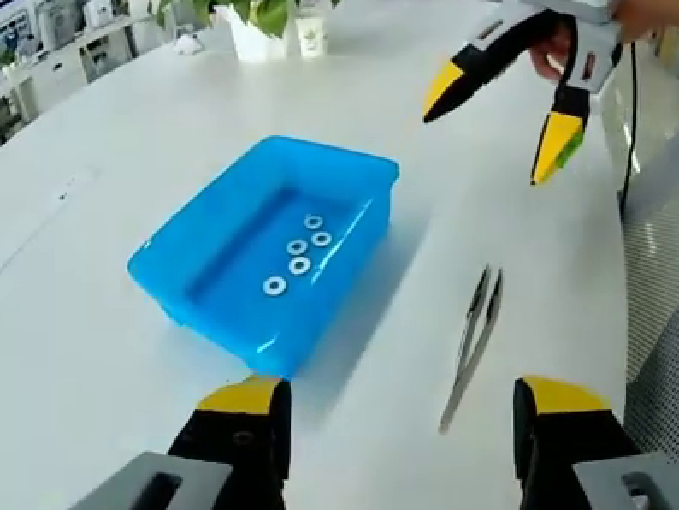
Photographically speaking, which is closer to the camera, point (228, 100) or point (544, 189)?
point (544, 189)

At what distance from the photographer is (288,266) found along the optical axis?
0.262 m

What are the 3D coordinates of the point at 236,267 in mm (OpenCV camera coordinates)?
(-77, 10, 263)

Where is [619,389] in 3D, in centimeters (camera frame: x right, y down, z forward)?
(16.8, 9.1, 16.4)

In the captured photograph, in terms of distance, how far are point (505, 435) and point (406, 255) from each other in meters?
0.144

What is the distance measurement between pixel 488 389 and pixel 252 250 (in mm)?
193

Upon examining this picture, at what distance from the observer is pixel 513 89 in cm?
46.8

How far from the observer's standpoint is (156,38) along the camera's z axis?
292.8 centimetres

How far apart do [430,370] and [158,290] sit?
0.542 ft

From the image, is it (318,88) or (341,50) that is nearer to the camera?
(318,88)

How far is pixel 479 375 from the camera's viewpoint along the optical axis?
0.630 ft

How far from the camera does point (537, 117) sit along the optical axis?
0.400m

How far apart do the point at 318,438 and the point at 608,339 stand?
19.4 centimetres

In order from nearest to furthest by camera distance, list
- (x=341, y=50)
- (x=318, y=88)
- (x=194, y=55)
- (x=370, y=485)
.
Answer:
(x=370, y=485)
(x=318, y=88)
(x=341, y=50)
(x=194, y=55)

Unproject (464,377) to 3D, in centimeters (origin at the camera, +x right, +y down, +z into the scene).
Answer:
(7.0, 7.3, 19.3)

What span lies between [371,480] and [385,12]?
1156 millimetres

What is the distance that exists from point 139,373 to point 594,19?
387 millimetres

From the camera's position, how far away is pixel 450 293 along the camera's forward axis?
23.4 centimetres

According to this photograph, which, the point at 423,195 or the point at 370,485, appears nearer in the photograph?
the point at 370,485

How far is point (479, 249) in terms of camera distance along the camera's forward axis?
0.258 m

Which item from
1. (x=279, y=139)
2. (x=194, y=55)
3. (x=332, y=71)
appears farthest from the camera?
(x=194, y=55)

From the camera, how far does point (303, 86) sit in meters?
0.501

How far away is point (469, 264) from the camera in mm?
248
